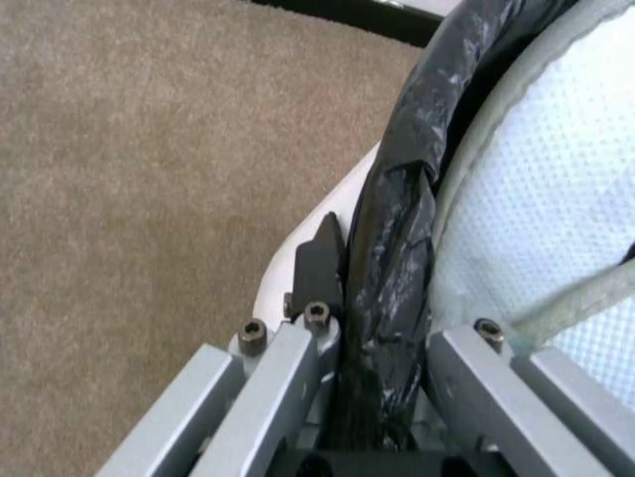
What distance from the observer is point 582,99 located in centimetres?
11.4

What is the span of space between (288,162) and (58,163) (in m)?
0.284

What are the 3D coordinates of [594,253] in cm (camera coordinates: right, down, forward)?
(11.9, 0.5, 13.9)

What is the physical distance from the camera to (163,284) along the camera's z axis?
37.9 centimetres

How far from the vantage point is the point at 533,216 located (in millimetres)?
135

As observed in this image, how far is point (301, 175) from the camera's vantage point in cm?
47.0

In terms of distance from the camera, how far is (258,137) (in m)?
0.466

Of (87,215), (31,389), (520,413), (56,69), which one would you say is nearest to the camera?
(520,413)

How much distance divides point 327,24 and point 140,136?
0.338 m

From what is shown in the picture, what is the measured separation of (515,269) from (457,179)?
0.048 meters

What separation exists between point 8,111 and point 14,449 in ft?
0.943

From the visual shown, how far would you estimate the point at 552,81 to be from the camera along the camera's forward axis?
11.3 centimetres

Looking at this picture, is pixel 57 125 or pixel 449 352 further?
pixel 57 125

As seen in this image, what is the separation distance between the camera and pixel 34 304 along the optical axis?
33.9 centimetres

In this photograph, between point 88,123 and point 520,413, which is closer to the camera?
point 520,413

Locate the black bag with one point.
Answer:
[390, 265]

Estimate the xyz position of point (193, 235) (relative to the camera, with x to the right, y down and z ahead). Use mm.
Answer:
(-159, -3, 404)

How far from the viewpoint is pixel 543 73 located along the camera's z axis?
0.112 metres
